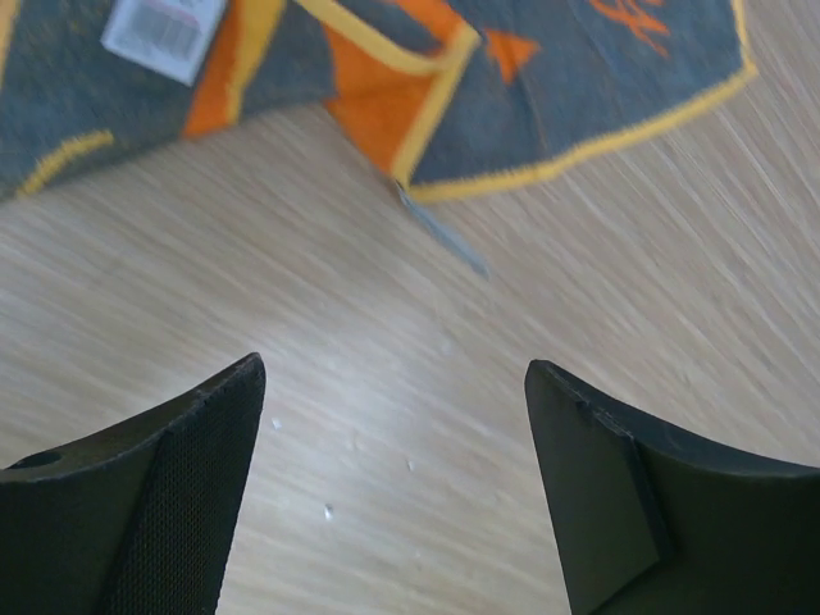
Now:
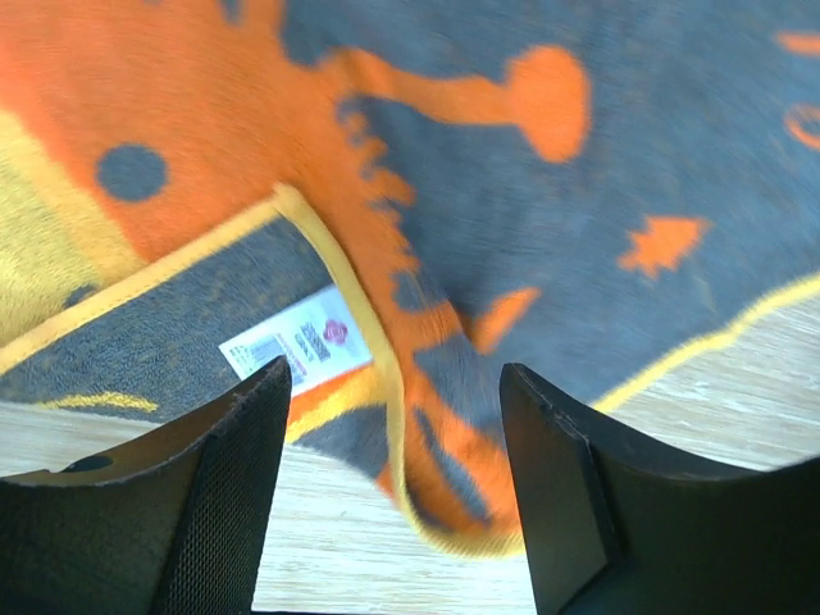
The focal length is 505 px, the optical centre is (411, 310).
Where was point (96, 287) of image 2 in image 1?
out of view
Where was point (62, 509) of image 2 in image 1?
on the gripper
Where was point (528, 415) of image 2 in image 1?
on the gripper
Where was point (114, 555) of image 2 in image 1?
on the gripper
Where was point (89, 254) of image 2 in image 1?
out of view
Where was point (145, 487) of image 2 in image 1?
on the gripper
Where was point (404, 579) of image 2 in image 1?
out of view
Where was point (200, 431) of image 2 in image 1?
on the gripper
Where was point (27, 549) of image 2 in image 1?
on the gripper
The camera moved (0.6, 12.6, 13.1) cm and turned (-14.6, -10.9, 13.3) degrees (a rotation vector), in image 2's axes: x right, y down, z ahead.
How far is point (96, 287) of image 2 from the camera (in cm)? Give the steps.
Match in image 1: out of view, so can't triangulate
Estimated depth ≈ 16.6 cm
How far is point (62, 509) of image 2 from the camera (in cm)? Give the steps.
Match in image 1: it moves with the camera, so can't triangulate
Estimated depth ≈ 4.8 cm
